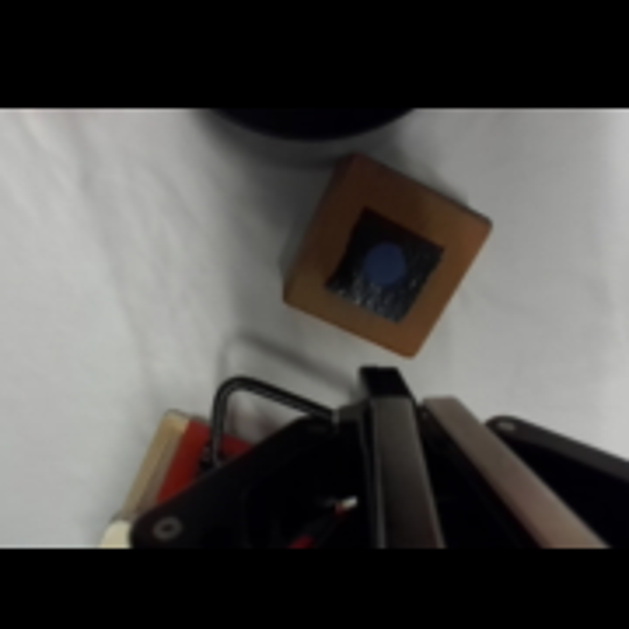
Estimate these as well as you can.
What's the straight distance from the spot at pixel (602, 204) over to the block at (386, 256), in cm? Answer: Looks like 14.9 cm.
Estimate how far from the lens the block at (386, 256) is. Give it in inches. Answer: It's 9.4 in away.
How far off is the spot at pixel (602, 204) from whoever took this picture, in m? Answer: The camera is 0.274 m from the spot at pixel (602, 204).
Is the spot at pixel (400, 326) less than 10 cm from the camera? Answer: No.
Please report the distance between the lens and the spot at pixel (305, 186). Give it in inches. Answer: Maybe 10.4 in.
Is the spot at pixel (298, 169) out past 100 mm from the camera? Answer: Yes.
